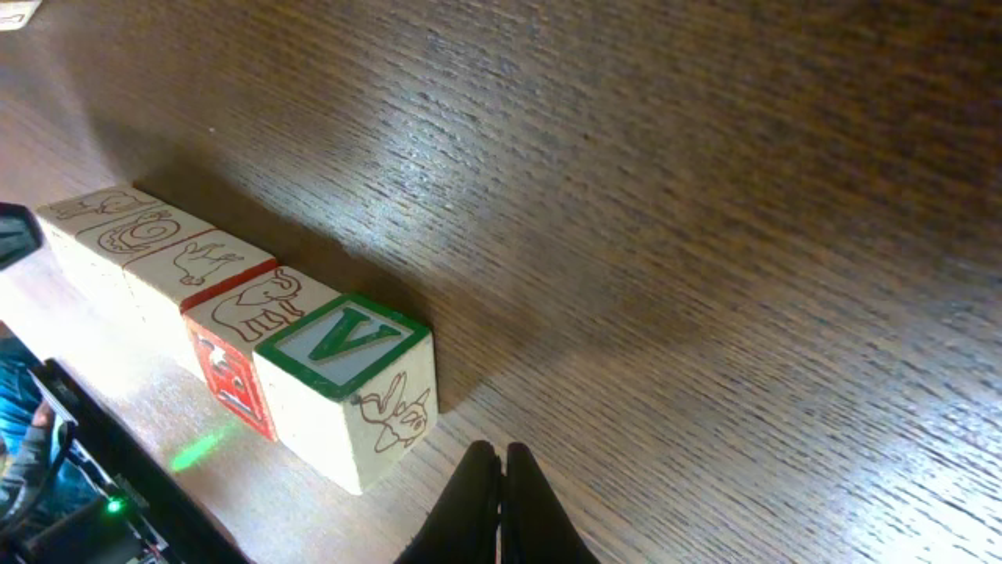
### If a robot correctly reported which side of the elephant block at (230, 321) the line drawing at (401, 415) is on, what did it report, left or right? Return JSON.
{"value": "right"}

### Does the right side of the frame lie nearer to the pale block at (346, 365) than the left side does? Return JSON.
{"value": "no"}

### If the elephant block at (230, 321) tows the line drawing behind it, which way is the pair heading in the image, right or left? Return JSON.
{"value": "left"}

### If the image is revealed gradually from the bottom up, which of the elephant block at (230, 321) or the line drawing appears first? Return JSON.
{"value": "the line drawing"}

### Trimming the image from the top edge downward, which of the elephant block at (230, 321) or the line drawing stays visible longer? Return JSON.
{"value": "the line drawing"}

